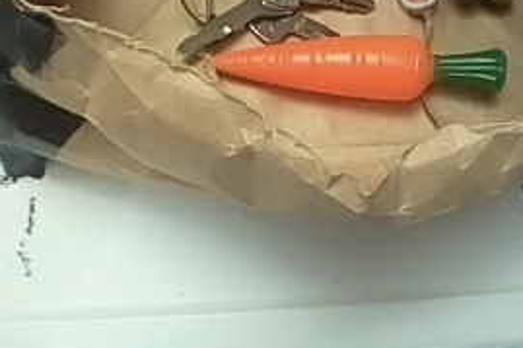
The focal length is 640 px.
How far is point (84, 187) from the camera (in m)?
0.292
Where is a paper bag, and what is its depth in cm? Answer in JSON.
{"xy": [113, 96], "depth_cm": 18.0}
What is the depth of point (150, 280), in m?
0.287
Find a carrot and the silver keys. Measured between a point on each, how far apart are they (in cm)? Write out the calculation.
Carrot: at (335, 72), depth ≈ 28.0 cm
Silver keys: at (267, 2), depth ≈ 29.6 cm
Offset in the image plane ≈ 4.6 cm
Depth offset = 29.6 − 28.0 = 1.6 cm
Distance = √(offset in the image plane² + depth offset²) = √(4.6² + 1.6²) = 4.9 cm
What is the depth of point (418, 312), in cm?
28.3
